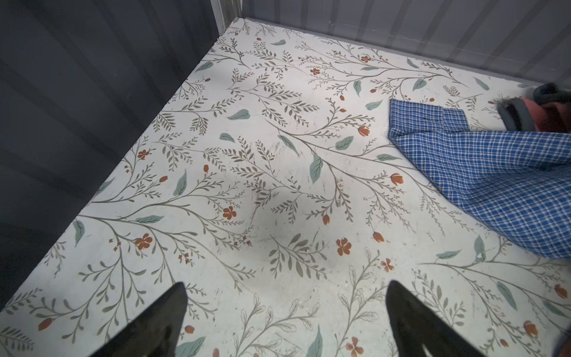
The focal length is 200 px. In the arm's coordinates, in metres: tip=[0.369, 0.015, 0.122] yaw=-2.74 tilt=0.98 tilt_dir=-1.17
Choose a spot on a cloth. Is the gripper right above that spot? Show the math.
Cloth: pixel (502, 174)
Where the gripper would land: (283, 296)
Offset right in the picture ~ 0.256 m
Offset up in the picture ~ 0.115 m
Picture right, in the arm's axes = (cos(yaw), sin(yaw)) = (cos(-2.74), sin(-2.74)) = (-0.920, -0.391)
Picture up, in the arm's axes = (-sin(yaw), cos(yaw)) = (0.391, -0.920)
Move = offset right * picture right + offset up * picture up = 0.256 * (-0.920, -0.391) + 0.115 * (0.391, -0.920) = (-0.191, -0.206) m
New position = tip + move = (0.369, 0.015) + (-0.191, -0.206) = (0.178, -0.191) m
Length of the move = sqrt((-0.191)**2 + (-0.206)**2) = 0.281 m
Lined up (within 0.02 m)? 0.281 >= 0.02, so no
